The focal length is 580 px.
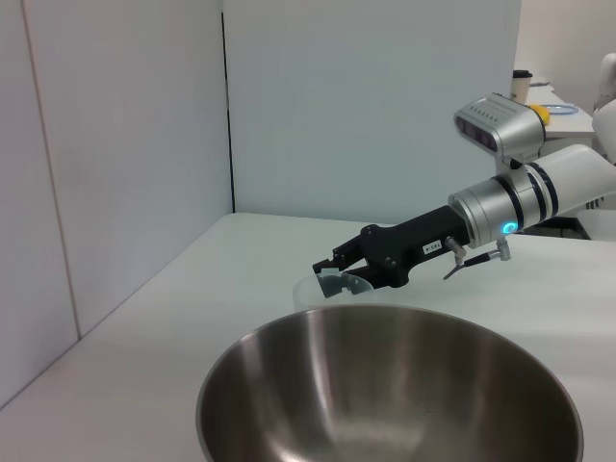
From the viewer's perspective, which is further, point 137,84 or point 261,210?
point 261,210

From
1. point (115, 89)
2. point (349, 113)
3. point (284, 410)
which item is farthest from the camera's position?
point (349, 113)

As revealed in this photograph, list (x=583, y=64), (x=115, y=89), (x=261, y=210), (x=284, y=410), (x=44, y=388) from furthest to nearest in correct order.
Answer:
(x=583, y=64) > (x=261, y=210) > (x=115, y=89) > (x=44, y=388) > (x=284, y=410)

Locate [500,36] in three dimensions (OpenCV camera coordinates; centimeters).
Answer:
(24.4, -24.3, 72.7)

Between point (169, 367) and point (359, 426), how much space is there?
191 millimetres

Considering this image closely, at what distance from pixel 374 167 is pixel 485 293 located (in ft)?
0.86

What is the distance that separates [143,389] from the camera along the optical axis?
1.650 ft

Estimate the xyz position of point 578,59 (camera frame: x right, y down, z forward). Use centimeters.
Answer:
(105.0, -66.1, 224.3)

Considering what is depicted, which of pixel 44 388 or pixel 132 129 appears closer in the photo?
pixel 44 388

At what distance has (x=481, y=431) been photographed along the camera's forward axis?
0.40 meters

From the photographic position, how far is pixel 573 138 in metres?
1.58

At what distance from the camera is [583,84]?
227.4 cm

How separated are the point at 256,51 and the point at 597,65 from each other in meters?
1.89

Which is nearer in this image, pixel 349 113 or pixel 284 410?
pixel 284 410

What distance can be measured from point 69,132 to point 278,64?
37.1 centimetres

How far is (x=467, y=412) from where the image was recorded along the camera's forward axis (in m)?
0.41

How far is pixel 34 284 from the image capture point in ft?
1.64

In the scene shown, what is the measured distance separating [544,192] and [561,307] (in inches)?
5.82

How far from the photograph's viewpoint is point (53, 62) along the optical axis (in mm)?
485

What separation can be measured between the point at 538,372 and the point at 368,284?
216mm

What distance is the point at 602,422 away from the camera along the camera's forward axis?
454mm

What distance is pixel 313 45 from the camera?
790 mm

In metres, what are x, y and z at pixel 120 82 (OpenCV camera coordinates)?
(-0.178, -0.150, 0.583)
